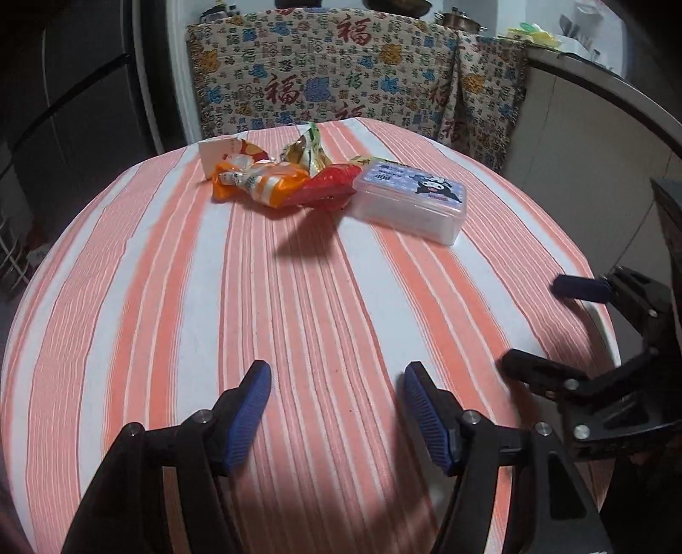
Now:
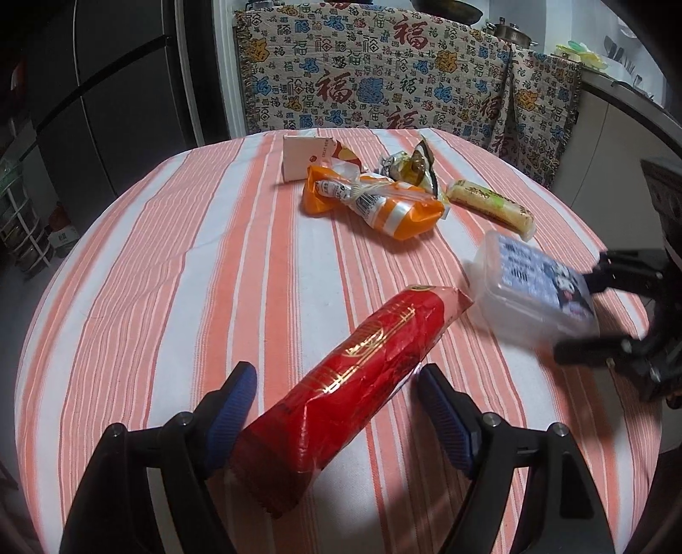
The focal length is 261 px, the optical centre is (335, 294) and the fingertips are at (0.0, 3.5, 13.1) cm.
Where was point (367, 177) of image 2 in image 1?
[257, 163]
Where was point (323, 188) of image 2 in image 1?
[223, 178]
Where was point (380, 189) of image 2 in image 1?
[261, 171]
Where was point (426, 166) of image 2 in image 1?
[307, 146]
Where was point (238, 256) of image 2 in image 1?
[160, 238]
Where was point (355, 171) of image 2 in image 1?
[247, 161]
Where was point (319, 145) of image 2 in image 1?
[227, 145]
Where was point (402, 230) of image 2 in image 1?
[274, 198]
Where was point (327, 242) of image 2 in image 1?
[223, 219]
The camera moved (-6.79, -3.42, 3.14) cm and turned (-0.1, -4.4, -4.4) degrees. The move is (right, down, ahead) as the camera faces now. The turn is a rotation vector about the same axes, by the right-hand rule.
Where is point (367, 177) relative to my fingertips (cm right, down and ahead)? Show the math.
Same point in image 1: (257, 163)
Lens distortion: too large to triangulate
Estimated depth ≈ 17.3 cm
Right of the camera ≈ 2.3 cm
Down from the camera ≈ -8.4 cm
From the fingertips = (right, down, depth) - fingertips = (2.3, -8.4, 17.3) - (0.0, 3.5, 13.1) = (2.3, -11.9, 4.2) cm
Would closing now pinch that exact spot? no
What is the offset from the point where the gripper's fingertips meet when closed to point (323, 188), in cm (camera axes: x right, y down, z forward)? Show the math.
Same point in image 1: (223, 178)
Lens distortion: too large to triangulate
Estimated depth ≈ 17.6 cm
Right of the camera ≈ -0.9 cm
Down from the camera ≈ -7.6 cm
From the fingertips = (right, down, depth) - fingertips = (-0.9, -7.6, 17.6) - (0.0, 3.5, 13.1) = (-0.9, -11.1, 4.5) cm
Would closing now pinch that exact spot? no
